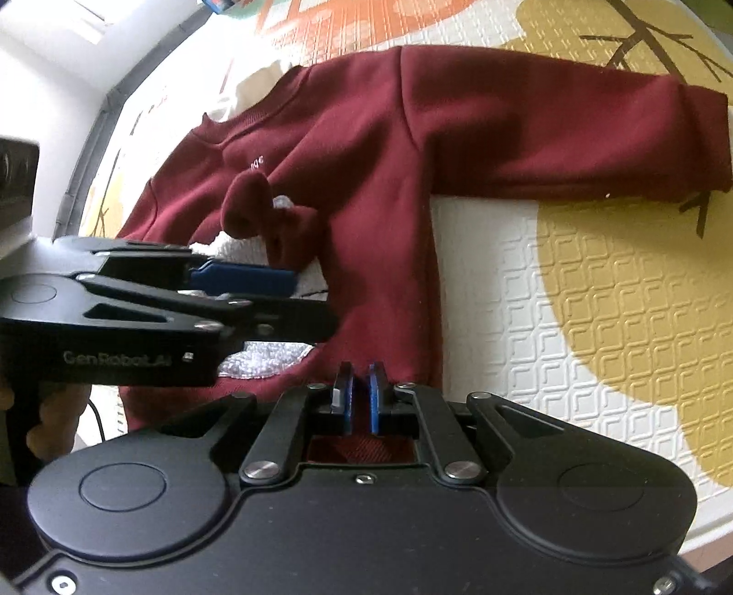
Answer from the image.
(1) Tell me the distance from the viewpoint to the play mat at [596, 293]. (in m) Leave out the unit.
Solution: 0.16
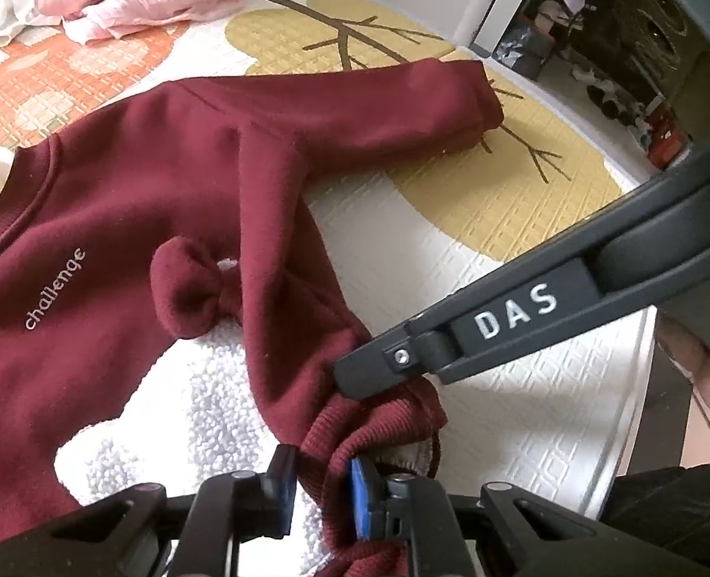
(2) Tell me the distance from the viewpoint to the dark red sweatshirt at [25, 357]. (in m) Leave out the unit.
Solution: 0.16
